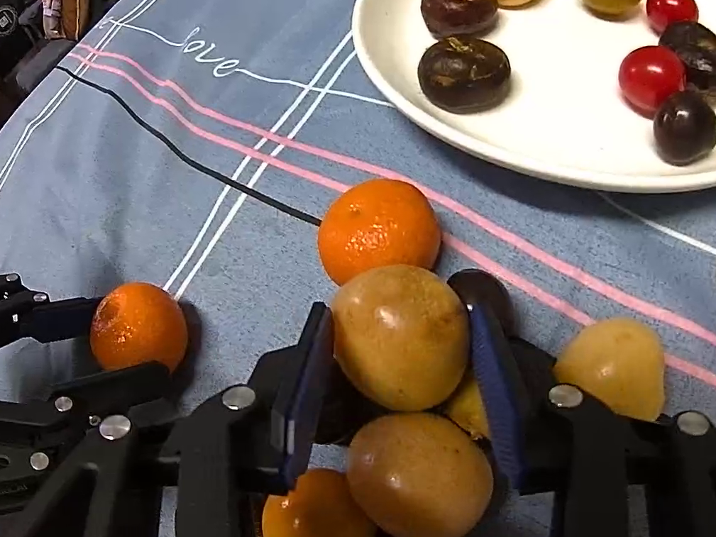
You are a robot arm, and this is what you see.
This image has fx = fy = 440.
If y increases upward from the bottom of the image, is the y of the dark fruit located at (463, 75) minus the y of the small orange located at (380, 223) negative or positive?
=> Positive.
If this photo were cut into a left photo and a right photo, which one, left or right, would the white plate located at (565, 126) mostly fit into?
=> Right.
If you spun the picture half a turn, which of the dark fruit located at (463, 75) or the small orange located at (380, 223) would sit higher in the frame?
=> The small orange.
